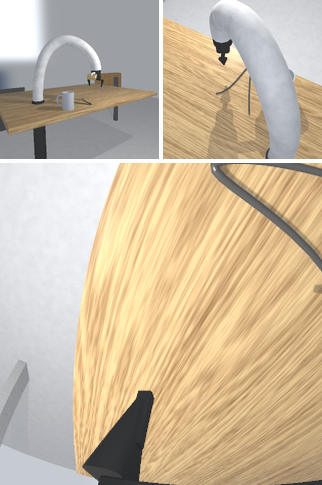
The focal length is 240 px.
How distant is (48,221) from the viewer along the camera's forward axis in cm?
110.6

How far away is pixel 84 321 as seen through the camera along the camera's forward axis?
0.246 metres

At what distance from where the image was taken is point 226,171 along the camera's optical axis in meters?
0.145

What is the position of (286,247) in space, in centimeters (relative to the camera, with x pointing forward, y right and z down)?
(17.1, 9.8, -6.6)

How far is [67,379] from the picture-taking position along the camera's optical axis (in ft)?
6.107

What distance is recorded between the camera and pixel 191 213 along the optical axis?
0.169 m

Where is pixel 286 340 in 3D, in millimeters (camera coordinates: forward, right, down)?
(227, 131, 15)

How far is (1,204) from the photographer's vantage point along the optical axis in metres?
1.049

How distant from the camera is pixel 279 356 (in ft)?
0.795

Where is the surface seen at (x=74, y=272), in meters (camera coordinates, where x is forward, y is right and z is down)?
(1.272, -0.489, -0.292)

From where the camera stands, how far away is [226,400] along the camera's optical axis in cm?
30.0

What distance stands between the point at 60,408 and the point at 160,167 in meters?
2.455

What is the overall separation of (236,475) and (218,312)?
19.54 inches

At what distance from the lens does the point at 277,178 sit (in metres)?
0.140

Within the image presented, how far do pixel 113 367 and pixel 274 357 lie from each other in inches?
7.45

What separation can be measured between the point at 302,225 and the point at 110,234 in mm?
152
